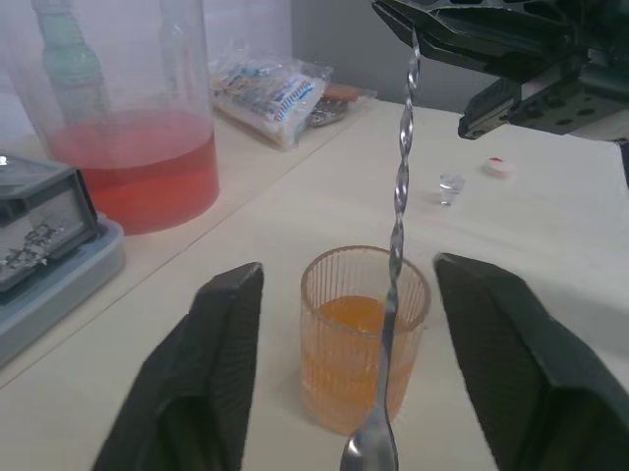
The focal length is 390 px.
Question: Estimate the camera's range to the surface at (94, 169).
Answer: About 33.1 centimeters from the camera.

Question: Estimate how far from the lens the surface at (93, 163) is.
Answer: Estimated at 32.8 centimeters.

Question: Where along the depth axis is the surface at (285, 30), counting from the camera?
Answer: It's roughly 95.9 centimeters from the lens.

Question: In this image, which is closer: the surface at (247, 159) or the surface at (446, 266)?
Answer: the surface at (446, 266)

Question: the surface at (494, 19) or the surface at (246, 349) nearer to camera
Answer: The closer one is the surface at (246, 349).

